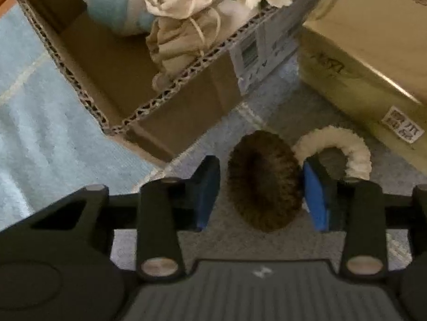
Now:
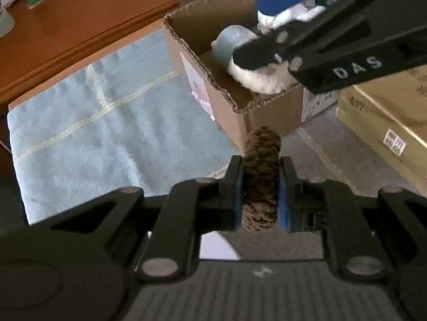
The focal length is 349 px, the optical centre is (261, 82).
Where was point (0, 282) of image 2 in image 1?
on the gripper
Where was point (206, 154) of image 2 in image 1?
[109, 169]
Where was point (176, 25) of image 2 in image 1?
out of view
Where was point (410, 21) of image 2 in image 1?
moved
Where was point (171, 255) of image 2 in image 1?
on the gripper
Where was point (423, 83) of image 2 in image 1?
out of view
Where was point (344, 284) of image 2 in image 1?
on the gripper
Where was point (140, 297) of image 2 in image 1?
on the gripper
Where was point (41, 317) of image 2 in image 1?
on the gripper
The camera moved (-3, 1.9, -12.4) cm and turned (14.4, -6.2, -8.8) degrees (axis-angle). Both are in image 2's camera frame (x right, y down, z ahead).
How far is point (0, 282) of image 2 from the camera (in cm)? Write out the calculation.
Same point in image 1: it moves with the camera, so can't triangulate
Depth: about 4.1 cm
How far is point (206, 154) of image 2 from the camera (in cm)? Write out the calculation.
Same point in image 1: (109, 169)
Lens distortion: too large to triangulate
Depth: about 29.9 cm
